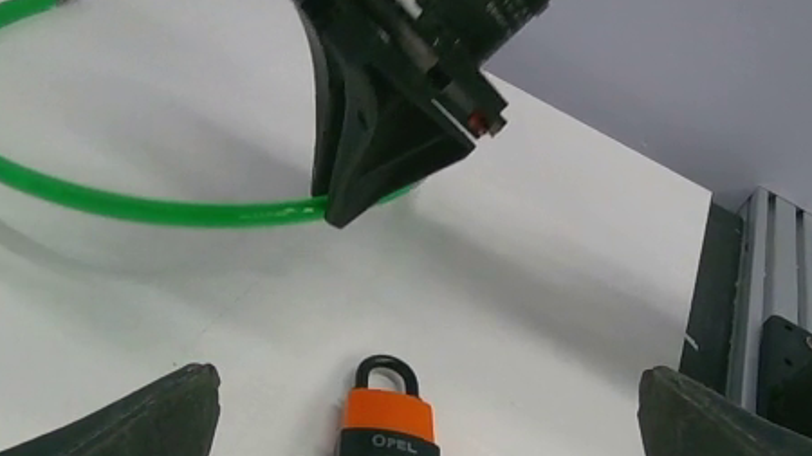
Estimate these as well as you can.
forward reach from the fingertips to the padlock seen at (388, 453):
5.9 cm.
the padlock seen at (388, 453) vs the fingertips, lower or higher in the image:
Lower.
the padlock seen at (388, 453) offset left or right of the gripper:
Left: 1.9 cm.
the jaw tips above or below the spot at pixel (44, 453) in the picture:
Above.
